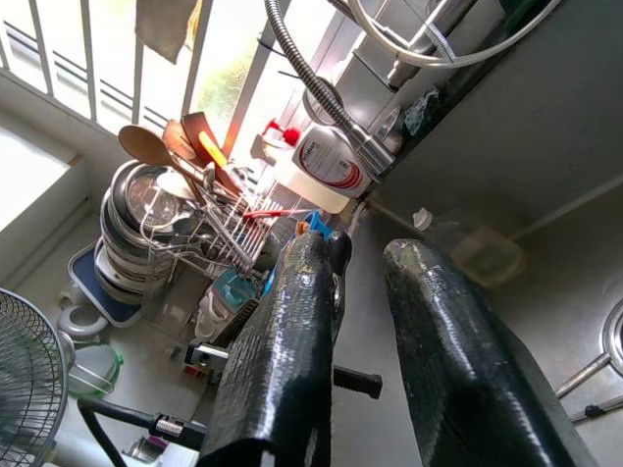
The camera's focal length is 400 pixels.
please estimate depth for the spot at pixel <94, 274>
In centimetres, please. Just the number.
109.9
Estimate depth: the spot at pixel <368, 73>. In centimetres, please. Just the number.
56.0
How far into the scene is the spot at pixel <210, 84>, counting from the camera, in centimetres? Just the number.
77.3
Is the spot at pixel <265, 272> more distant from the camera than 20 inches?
yes
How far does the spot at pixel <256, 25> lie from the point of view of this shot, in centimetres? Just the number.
64.8
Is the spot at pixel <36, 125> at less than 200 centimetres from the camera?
yes
